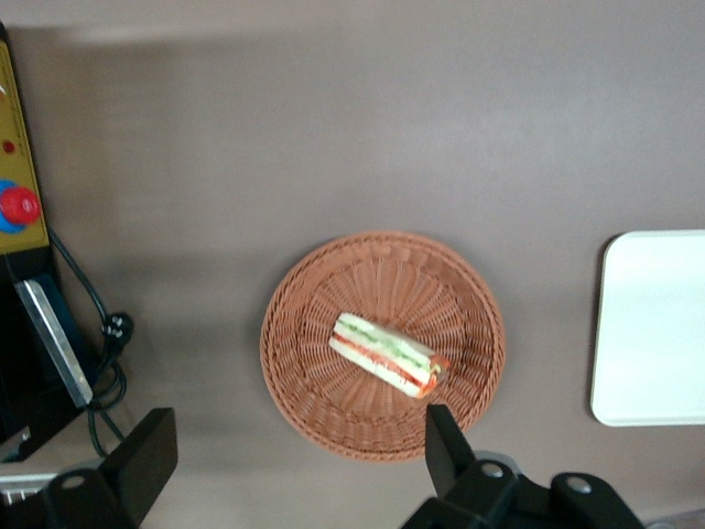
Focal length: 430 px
(1) distance camera pixel <245, 35>
Solution: 499 millimetres
(2) Give the pixel coordinates of the sandwich.
Solution: <389, 355>
(3) Does this frame include the basket?
Solution: Yes
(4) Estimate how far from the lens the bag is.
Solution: No bag in view, so I can't say.
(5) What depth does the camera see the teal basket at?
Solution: I can't find the teal basket in this picture.
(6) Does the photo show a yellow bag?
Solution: No
